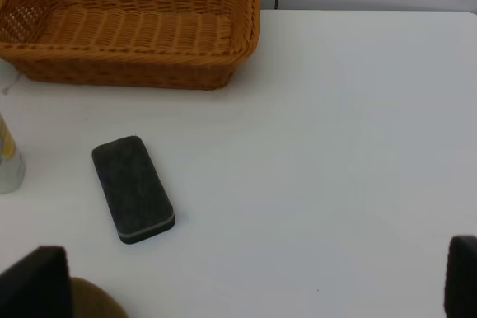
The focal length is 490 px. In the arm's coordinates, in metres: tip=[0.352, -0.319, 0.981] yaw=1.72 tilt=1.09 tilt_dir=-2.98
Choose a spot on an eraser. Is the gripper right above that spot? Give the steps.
Eraser: pixel (133, 188)
Where the gripper would land: below the picture
Gap right in the picture ≈ -0.105 m
Gap up in the picture ≈ 0.202 m
Picture right, in the arm's axes = (cos(yaw), sin(yaw)) = (cos(1.72), sin(1.72)) = (-0.149, 0.989)
Picture up, in the arm's axes = (-sin(yaw), cos(yaw)) = (-0.989, -0.149)
Move = gap right · picture right + gap up · picture up = -0.105 · (-0.149, 0.989) + 0.202 · (-0.989, -0.149) = (-0.184, -0.134) m
Goal = tip + move = (0.352, -0.319) + (-0.184, -0.134) = (0.168, -0.453) m
Length of the move = √((-0.184)² + (-0.134)²) = 0.228 m
Lined up (within 0.02 m)? 0.228 ≥ 0.02, so no
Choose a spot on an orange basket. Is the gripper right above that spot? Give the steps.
Orange basket: pixel (126, 70)
Where the gripper would land: below the picture
Gap right in the picture ≈ -0.130 m
Gap up in the picture ≈ 0.348 m
Picture right, in the arm's axes = (cos(yaw), sin(yaw)) = (cos(1.72), sin(1.72)) = (-0.149, 0.989)
Picture up, in the arm's axes = (-sin(yaw), cos(yaw)) = (-0.989, -0.149)
Move = gap right · picture right + gap up · picture up = -0.130 · (-0.149, 0.989) + 0.348 · (-0.989, -0.149) = (-0.325, -0.180) m
Goal = tip + move = (0.352, -0.319) + (-0.325, -0.180) = (0.027, -0.499) m
Length of the move = √((-0.325)² + (-0.180)²) = 0.372 m
Lined up (within 0.02 m)? 0.372 ≥ 0.02, so no
